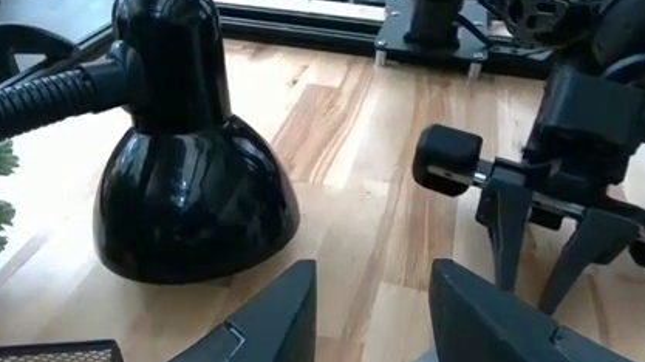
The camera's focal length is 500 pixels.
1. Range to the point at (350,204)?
The point at (350,204) sits about 38.6 cm away.
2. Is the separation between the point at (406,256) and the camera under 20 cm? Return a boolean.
false
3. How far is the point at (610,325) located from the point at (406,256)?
I get 13.2 cm.
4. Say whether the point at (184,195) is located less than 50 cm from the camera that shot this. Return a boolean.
true
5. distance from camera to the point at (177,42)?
It's 26.2 cm away.
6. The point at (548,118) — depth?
I'd estimate 28.6 cm.
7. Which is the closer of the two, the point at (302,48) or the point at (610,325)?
Pretty sure it's the point at (610,325).
